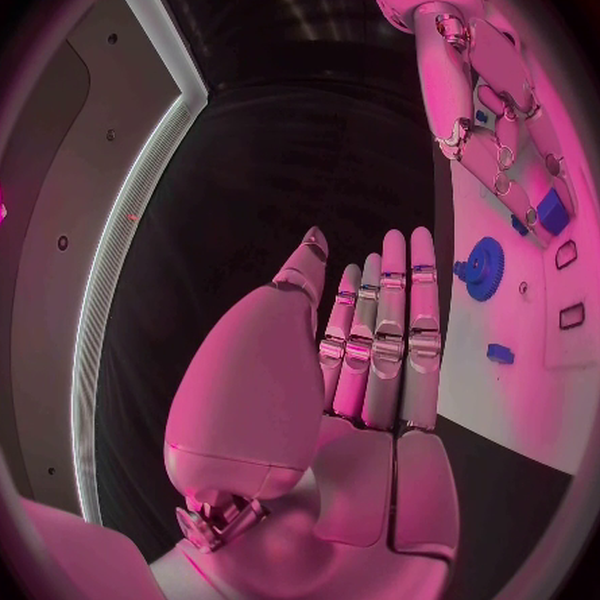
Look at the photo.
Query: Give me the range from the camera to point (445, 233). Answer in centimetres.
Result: Around 28 cm.
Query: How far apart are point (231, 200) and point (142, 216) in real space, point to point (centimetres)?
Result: That's roughly 77 cm.
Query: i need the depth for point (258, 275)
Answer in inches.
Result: Maybe 23 in.
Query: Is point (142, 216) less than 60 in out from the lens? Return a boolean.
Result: true
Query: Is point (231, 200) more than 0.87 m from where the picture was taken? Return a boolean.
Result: false
